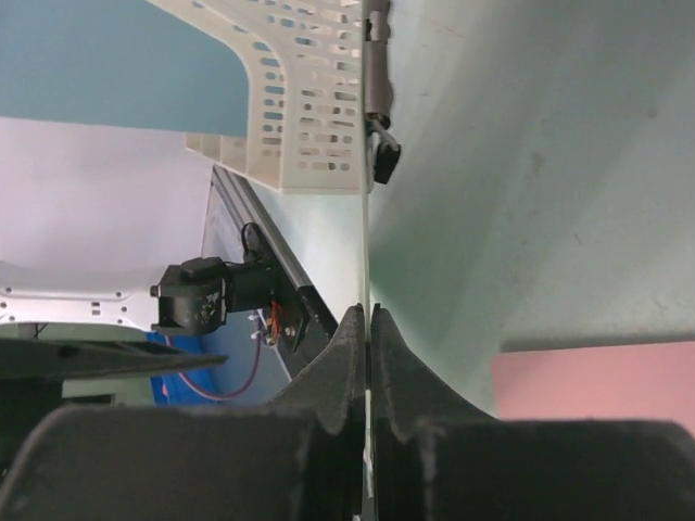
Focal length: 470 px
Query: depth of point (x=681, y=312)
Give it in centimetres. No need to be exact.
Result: 22 centimetres
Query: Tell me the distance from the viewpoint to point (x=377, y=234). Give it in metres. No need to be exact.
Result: 0.44 metres
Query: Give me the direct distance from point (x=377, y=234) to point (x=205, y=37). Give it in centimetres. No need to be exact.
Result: 26 centimetres
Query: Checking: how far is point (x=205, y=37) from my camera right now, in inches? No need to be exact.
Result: 18 inches
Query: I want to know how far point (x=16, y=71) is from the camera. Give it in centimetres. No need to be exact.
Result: 41 centimetres
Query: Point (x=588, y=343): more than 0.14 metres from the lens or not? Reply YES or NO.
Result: YES
